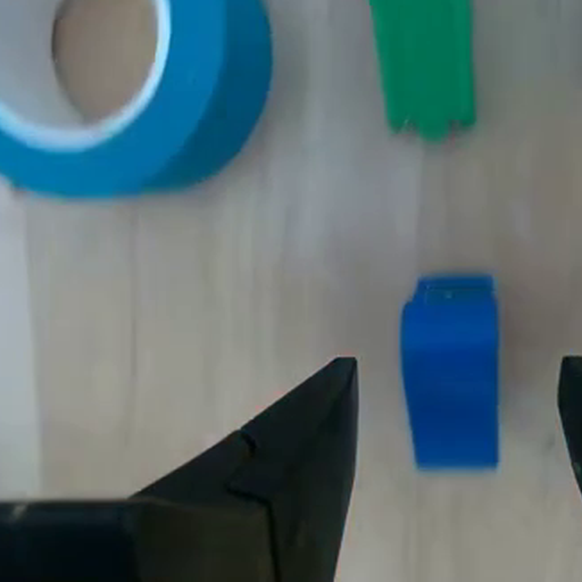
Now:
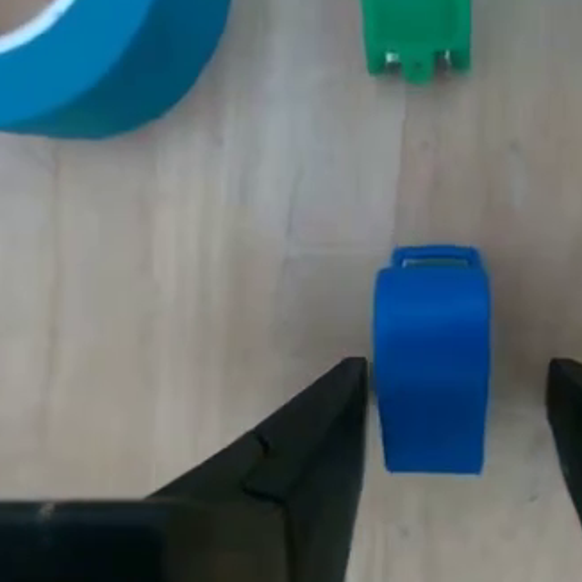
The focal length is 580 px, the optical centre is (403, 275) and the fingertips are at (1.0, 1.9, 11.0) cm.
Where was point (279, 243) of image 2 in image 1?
[319, 269]
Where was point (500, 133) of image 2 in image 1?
[506, 175]
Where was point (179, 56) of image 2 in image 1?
[233, 128]
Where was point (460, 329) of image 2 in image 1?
[472, 347]
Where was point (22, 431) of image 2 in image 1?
[110, 428]
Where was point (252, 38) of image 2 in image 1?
[292, 104]
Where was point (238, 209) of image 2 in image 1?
[284, 243]
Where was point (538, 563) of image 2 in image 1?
[554, 545]
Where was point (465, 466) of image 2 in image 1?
[482, 464]
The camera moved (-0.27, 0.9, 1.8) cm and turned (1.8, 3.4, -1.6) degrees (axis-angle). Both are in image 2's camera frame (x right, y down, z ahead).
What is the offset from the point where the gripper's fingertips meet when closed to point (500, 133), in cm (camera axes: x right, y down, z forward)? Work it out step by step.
In image 1: (506, 175)
Lens distortion: small
Corrected for the turn = (506, 175) rotated by (-1.8, -3.4, 1.6) degrees = (473, 197)
Shift in y = 197 - 133 = 64 px
Pixels from centre = 197 - 275 = -78 px
Depth = (focal length * move down - pixels from centre * move ahead) / shift = (580 * 0.9 - (-78) * 1.8) / 64 = (522 - (-140.4)) / 64 = 662.4 / 64 = 10.3 cm
Right of the camera = (x - centre x) * depth / focal length = (500 - 403) * 10.3 / 580 = 1.7 cm
Down from the camera = (y - centre y) * depth / focal length = (133 - 275) * 10.3 / 580 = -2.5 cm
From the fingertips = (right, down, depth) - fingertips = (1.7, -2.5, 10.3) - (1.0, 1.9, 11.0) = (0.7, -4.4, -0.7) cm
If I closed now, would that point be between the fingertips? no
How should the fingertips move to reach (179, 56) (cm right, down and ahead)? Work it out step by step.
In image 1: (233, 128)
Lens distortion: small
Corrected for the turn = (233, 128) rotated by (-1.8, -3.4, 1.6) degrees = (200, 139)
Shift in y = 139 - 56 = 83 px
Pixels from centre = 139 - 275 = -136 px
Depth = (focal length * move down - pixels from centre * move ahead) / shift = (580 * 0.9 - (-136) * 1.8) / 83 = (522 - (-244.8)) / 83 = 766.8 / 83 = 9.2 cm
Right of the camera = (x - centre x) * depth / focal length = (179 - 403) * 9.2 / 580 = -3.6 cm
Down from the camera = (y - centre y) * depth / focal length = (56 - 275) * 9.2 / 580 = -3.5 cm
From the fingertips = (right, down, depth) - fingertips = (-3.6, -3.5, 9.2) - (1.0, 1.9, 11.0) = (-4.6, -5.4, -1.8) cm
If I closed now, would that point be between the fingertips? no
